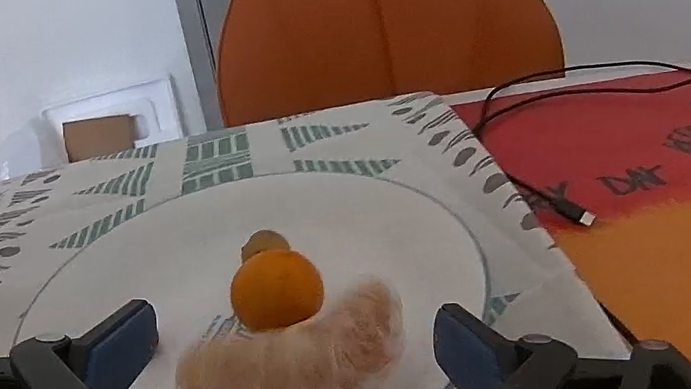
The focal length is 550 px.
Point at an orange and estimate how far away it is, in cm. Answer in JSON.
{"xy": [277, 296], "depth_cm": 22.2}
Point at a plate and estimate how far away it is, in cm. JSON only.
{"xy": [422, 223], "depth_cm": 24.9}
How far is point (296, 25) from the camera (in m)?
0.71
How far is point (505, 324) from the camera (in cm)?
21.5
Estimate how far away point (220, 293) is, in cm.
27.5
